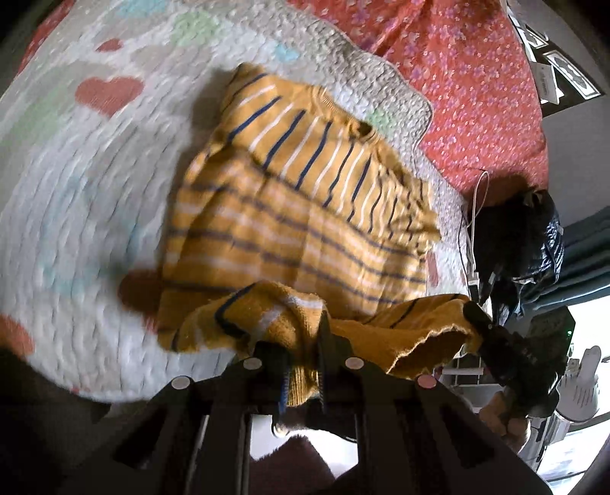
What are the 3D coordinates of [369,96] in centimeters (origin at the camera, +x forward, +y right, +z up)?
(39.8, 14.2, 33.6)

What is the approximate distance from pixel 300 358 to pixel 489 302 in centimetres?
114.6

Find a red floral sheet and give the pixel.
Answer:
(457, 76)

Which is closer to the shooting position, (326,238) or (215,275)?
(215,275)

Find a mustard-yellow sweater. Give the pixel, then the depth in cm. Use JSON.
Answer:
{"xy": [305, 213], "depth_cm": 24.9}

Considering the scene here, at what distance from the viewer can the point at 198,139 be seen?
210mm

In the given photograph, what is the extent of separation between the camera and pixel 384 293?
1.098 ft

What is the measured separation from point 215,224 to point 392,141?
45.3cm

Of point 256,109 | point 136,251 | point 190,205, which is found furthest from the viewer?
point 256,109

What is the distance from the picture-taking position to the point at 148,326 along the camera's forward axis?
0.525 ft

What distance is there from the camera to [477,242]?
2.752ft

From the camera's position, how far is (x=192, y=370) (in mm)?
180

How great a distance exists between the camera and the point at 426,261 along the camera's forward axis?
0.45 meters

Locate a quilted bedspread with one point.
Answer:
[88,182]

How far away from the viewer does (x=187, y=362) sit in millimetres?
178

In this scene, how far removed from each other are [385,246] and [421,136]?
35.9 centimetres

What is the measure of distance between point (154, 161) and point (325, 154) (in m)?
0.19

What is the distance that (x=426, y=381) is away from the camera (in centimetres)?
6.5

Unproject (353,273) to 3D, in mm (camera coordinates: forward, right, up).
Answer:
(292, 65, -22)

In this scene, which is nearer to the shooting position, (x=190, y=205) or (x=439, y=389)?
(x=439, y=389)

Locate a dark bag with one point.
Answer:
(522, 236)
